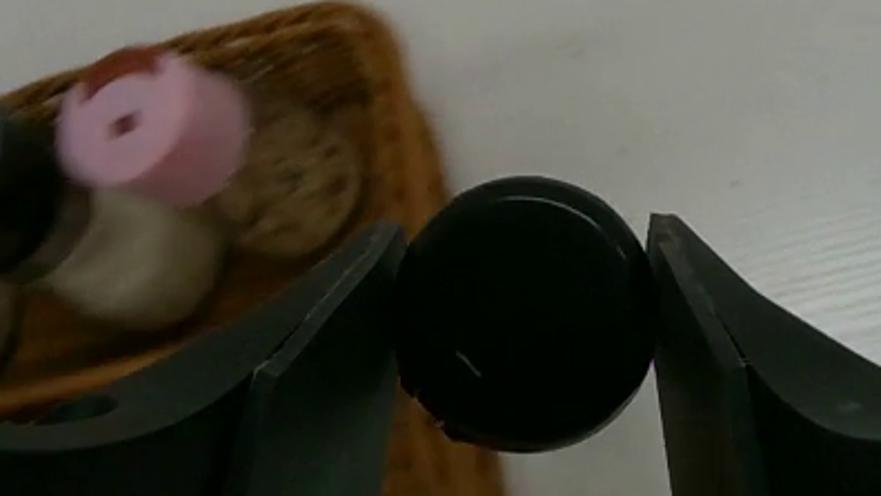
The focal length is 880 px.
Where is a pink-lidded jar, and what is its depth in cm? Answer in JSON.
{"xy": [159, 127], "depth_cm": 26.8}
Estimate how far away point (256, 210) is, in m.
0.342
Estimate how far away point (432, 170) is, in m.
0.334
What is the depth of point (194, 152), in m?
0.274
